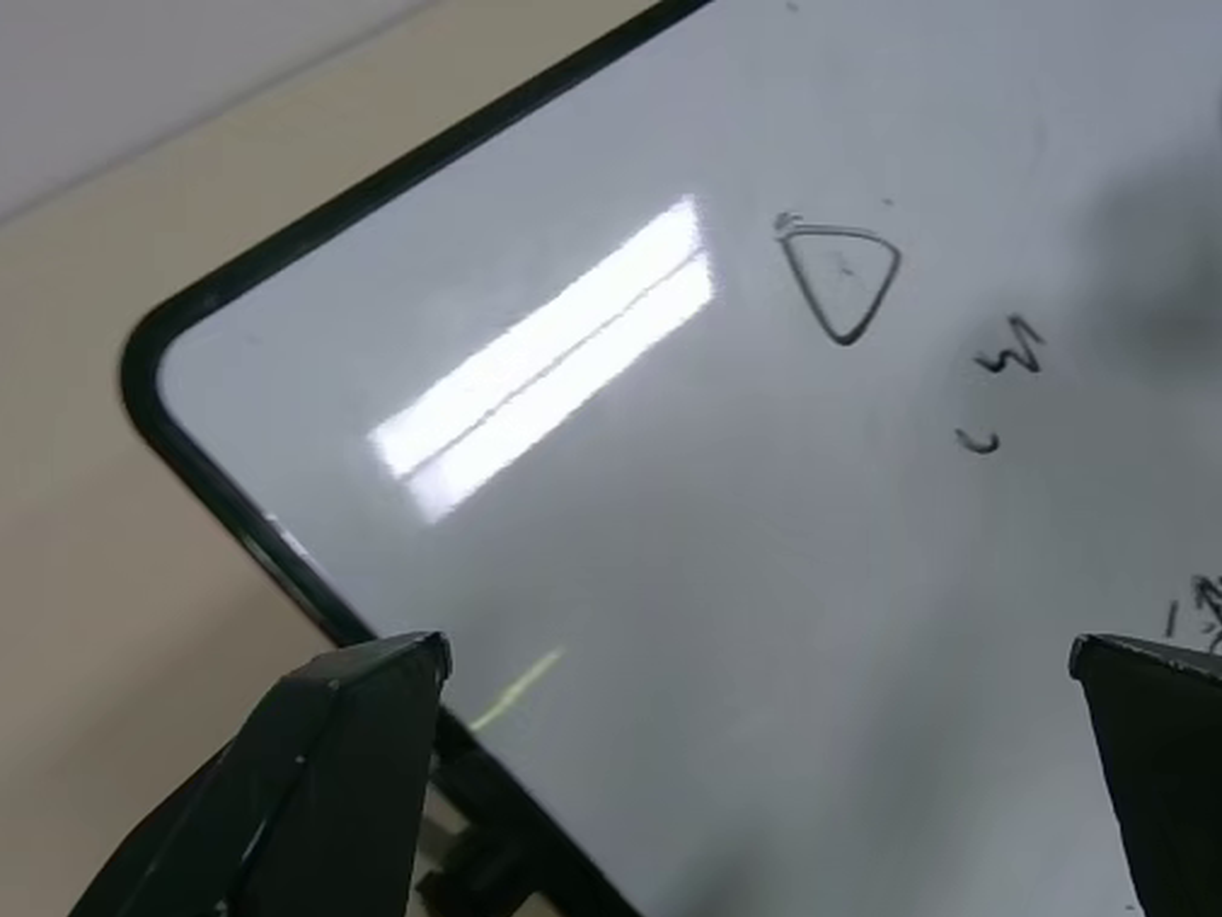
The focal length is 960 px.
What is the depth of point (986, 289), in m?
0.169
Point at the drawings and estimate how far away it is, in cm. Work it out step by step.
Position in the image: (838, 277)
Endpoints: (780, 246), (879, 301)
Apparent span = sqrt((879 - 780)^2 + (301 - 246)^2) = 113 px
Real span ≈ 1.9 cm
Depth = focal length * real span / apparent span = 960 * 1.9 / 113 = 16.1 cm
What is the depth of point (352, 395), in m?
0.124
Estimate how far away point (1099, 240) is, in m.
0.182
